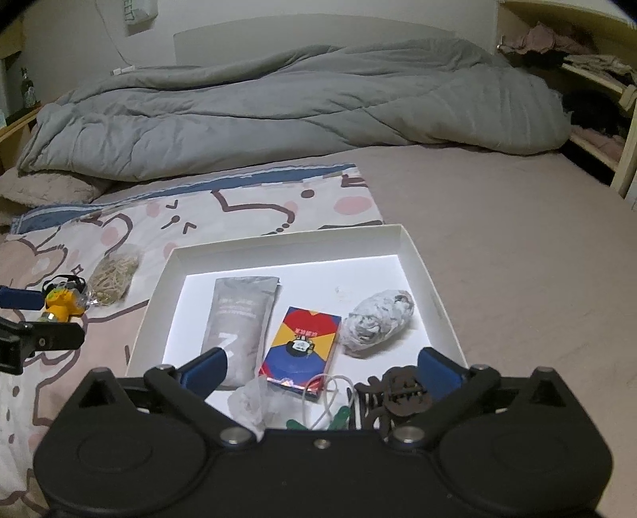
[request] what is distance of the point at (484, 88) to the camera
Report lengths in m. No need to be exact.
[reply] Approx. 0.70 meters.
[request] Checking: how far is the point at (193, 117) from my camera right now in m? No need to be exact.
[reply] Approx. 0.65 meters.
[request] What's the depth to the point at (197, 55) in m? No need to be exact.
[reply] Approx. 0.85 meters.
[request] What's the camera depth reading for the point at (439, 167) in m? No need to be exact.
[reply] Approx. 0.64 meters.
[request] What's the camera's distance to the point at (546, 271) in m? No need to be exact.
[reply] Approx. 0.39 meters.
